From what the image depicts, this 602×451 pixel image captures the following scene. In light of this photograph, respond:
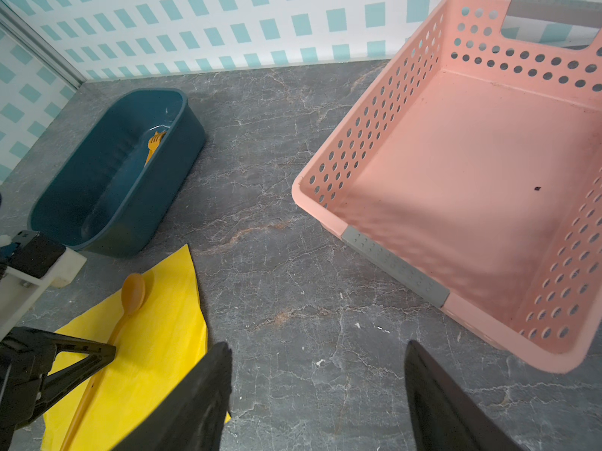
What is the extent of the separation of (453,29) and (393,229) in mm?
238

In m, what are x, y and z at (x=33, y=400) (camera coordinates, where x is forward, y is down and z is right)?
(0.214, 0.126, -0.205)

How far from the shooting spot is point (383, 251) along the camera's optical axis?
17.5 centimetres

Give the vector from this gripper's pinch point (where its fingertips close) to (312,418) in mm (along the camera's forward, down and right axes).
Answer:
(127, 108, 5)

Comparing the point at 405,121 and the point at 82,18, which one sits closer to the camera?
the point at 405,121

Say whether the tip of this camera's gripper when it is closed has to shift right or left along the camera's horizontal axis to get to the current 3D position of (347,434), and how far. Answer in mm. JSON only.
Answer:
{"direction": "right", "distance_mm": 33}

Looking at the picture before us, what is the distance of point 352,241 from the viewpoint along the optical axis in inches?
7.31

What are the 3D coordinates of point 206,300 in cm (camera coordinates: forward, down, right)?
(30.0, 8.0, -10.6)

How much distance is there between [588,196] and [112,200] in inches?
23.06

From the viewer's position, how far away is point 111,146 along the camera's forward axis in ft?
1.382

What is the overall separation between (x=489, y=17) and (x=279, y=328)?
381mm

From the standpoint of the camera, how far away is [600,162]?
21.4 cm

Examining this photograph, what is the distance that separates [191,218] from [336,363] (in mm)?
254

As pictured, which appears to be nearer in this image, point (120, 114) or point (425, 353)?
point (425, 353)

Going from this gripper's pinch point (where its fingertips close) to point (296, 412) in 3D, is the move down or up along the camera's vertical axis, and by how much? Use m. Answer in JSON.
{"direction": "down", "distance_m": 0.107}

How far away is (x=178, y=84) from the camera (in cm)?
51.4

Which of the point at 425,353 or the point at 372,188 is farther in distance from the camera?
the point at 372,188

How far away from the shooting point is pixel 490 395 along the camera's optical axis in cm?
19.1

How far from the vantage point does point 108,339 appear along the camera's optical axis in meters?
0.312

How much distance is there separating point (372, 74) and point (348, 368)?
364mm

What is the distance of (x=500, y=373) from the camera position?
194 millimetres

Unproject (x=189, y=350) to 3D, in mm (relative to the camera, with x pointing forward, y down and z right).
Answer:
(276, 122, -115)

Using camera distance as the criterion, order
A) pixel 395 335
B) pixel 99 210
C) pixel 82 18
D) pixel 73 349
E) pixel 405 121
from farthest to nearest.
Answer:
pixel 82 18 > pixel 99 210 > pixel 405 121 > pixel 73 349 > pixel 395 335

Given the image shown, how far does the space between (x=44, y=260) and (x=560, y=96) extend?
53.3 centimetres

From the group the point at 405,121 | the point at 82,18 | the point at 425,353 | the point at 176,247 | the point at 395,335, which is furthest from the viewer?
the point at 82,18

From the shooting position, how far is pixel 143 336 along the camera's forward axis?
30.3 centimetres

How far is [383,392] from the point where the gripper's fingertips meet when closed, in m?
0.159
